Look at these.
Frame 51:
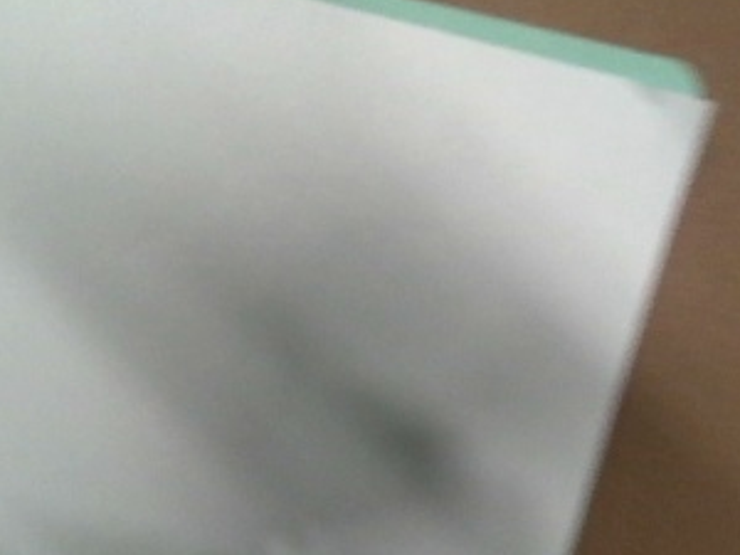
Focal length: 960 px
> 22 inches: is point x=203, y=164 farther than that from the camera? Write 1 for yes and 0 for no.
0
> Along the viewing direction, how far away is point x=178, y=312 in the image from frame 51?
about 9 inches
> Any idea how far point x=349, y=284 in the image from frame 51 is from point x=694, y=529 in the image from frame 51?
about 4 inches
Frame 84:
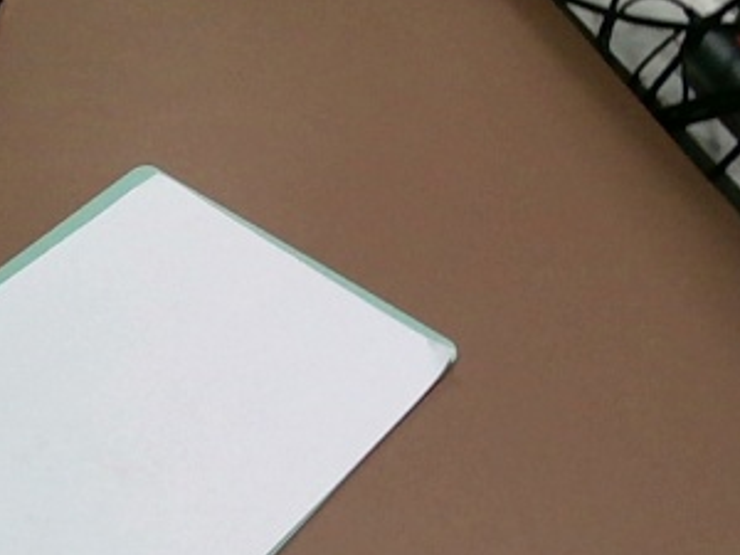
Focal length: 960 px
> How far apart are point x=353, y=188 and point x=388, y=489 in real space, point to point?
about 7 inches
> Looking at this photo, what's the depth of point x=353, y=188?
about 21 inches
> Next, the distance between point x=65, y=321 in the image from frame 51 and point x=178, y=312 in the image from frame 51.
about 1 inch
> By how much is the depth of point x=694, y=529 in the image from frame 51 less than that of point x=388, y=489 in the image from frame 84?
7 inches
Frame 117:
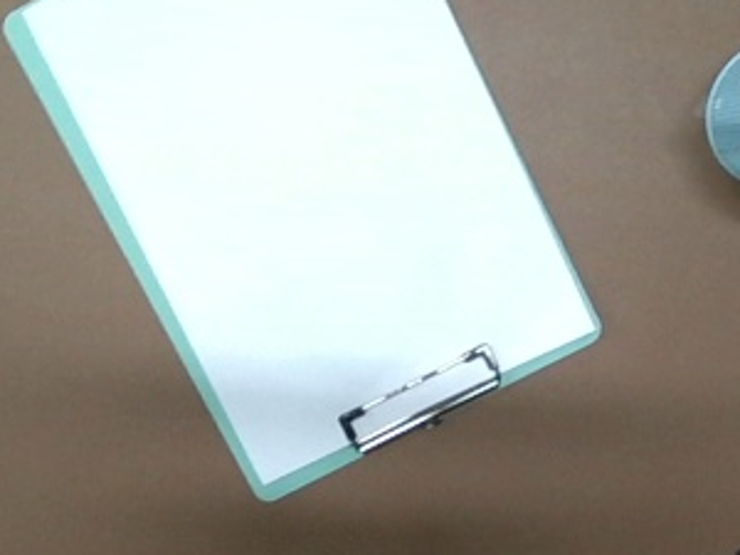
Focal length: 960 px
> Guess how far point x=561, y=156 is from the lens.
about 21 inches
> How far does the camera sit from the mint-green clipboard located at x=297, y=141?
about 21 inches
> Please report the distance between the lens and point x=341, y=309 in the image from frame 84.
about 19 inches
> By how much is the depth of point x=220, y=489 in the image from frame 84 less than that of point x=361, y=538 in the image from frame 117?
6 inches
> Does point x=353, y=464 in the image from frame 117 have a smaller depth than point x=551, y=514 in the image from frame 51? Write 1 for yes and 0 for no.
0
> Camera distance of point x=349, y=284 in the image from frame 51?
about 9 inches
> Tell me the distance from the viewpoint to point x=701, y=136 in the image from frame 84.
about 22 inches
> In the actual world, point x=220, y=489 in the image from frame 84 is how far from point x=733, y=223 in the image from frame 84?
about 12 inches
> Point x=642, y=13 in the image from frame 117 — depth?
about 21 inches
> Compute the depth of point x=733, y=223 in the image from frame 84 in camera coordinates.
about 20 inches
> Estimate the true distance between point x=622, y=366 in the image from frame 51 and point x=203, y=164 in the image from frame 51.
about 4 inches
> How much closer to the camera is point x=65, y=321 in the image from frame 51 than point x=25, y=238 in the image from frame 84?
11 inches
